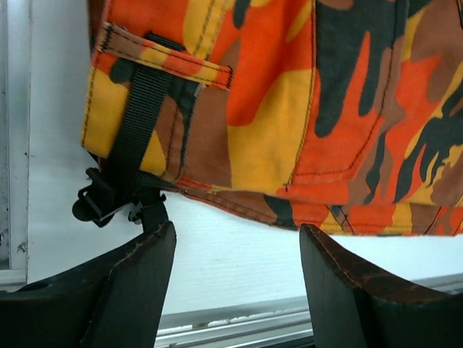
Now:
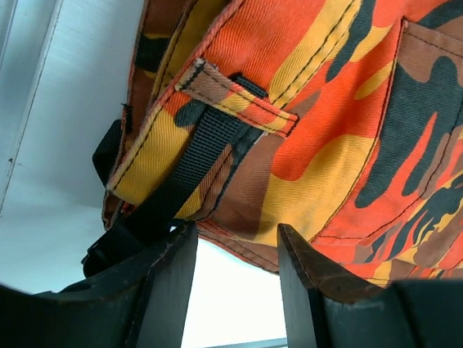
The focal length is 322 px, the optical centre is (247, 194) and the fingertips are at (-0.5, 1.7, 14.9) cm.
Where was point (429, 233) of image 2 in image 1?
[441, 170]
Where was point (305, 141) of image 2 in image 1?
[249, 88]
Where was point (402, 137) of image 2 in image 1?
[339, 62]
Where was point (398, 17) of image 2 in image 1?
out of view
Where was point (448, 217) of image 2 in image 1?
[457, 149]
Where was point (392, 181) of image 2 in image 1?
[344, 105]
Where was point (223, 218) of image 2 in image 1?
[195, 171]
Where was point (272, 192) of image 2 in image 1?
[233, 139]
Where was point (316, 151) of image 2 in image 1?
[262, 94]
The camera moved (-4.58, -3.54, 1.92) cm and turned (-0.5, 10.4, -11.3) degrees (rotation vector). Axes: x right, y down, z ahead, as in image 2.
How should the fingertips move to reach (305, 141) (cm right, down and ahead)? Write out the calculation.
In image 1: (249, 88)
Lens distortion: small
With the camera's turn undone = (249, 88) rotated by (0.5, -10.4, 11.3) degrees = (212, 81)
Parallax in x = 212 − 305 = -93 px
Pixels from centre = 212 − 247 = -35 px
Depth = (focal length × move right − pixels from centre × move ahead) ÷ parallax = (322 × (-4.58) − (-35) × 1.92) ÷ (-93) = (-1474.76 − (-67.2)) ÷ (-93) = -1407.56 ÷ (-93) = 15.1 cm
Right of the camera = (x − centre x) × depth ÷ focal length = (305 − 247) × 15.1 ÷ 322 = 2.7 cm
Down from the camera = (y − centre y) × depth ÷ focal length = (141 − 194) × 15.1 ÷ 322 = -2.5 cm
Offset = (right, down, depth) − fingertips = (2.7, -2.5, 15.1) − (-0.5, 1.7, 14.9) = (3.2, -4.2, 0.2) cm
Would closing now pinch that exact spot? no
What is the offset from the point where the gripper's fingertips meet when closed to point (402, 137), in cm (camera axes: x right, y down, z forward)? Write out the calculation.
In image 1: (339, 62)
Lens distortion: small
With the camera's turn undone = (339, 62) rotated by (0.5, -10.4, 11.3) degrees = (302, 78)
Parallax in x = 302 − 402 = -100 px
Pixels from centre = 302 − 247 = 55 px
Depth = (focal length × move right − pixels from centre × move ahead) ÷ parallax = (322 × (-4.58) − 55 × 1.92) ÷ (-100) = (-1474.76 − 105.6) ÷ (-100) = -1580.36 ÷ (-100) = 15.8 cm
Right of the camera = (x − centre x) × depth ÷ focal length = (402 − 247) × 15.8 ÷ 322 = 7.6 cm
Down from the camera = (y − centre y) × depth ÷ focal length = (137 − 194) × 15.8 ÷ 322 = -2.8 cm
Offset = (right, down, depth) − fingertips = (7.6, -2.8, 15.8) − (-0.5, 1.7, 14.9) = (8.1, -4.5, 0.9) cm
Would closing now pinch that exact spot? no
